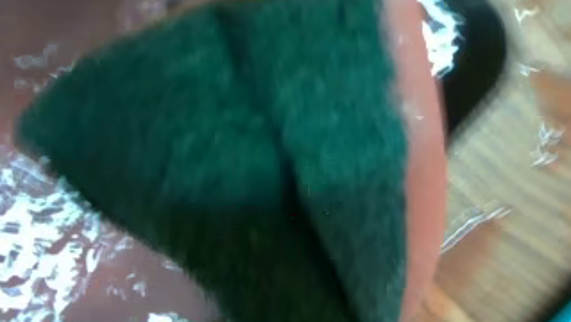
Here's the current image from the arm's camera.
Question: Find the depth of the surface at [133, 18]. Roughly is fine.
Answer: About 22 cm.

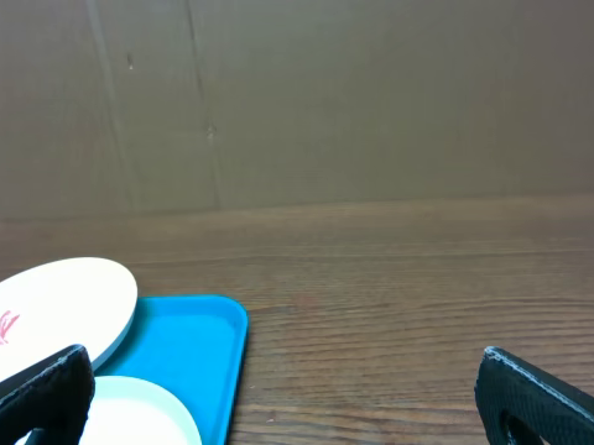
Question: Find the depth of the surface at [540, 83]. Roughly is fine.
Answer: About 54 cm.

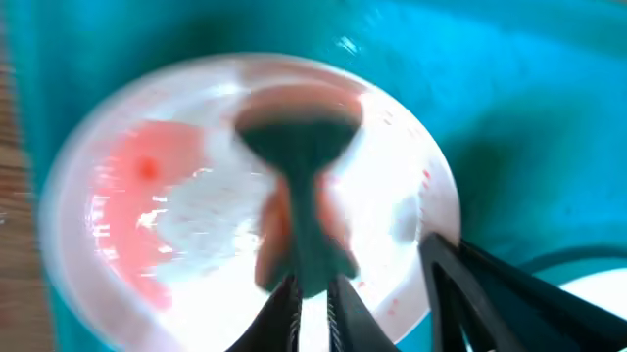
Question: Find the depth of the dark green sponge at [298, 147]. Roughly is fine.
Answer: About 14 cm.

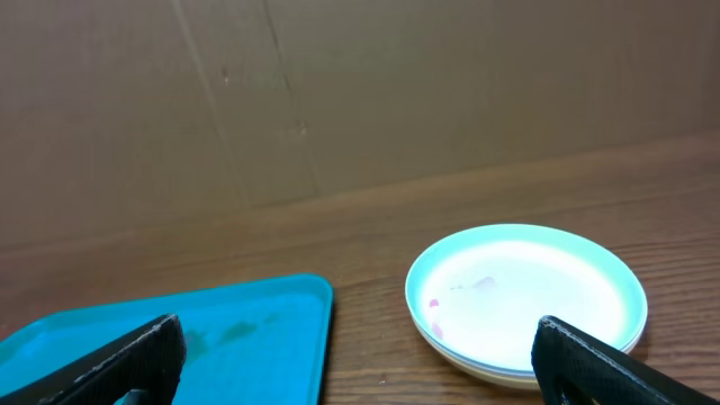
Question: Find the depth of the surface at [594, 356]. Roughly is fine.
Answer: About 7 cm.

